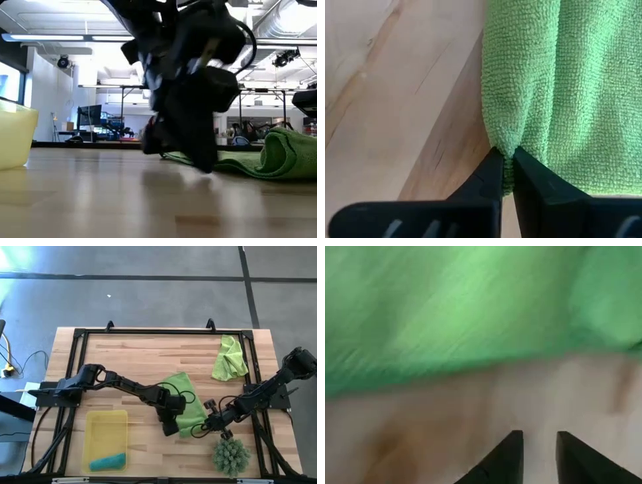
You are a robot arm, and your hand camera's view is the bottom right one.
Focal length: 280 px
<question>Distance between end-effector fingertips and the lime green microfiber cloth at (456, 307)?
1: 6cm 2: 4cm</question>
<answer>1</answer>
